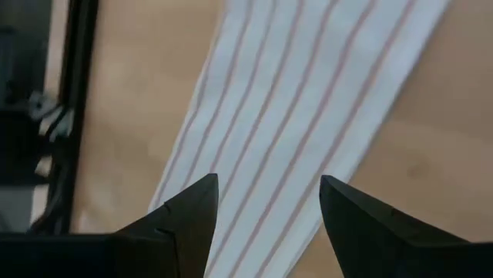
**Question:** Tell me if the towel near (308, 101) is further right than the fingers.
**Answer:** yes

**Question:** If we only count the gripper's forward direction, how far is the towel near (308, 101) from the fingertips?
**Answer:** 18.6 cm or so.

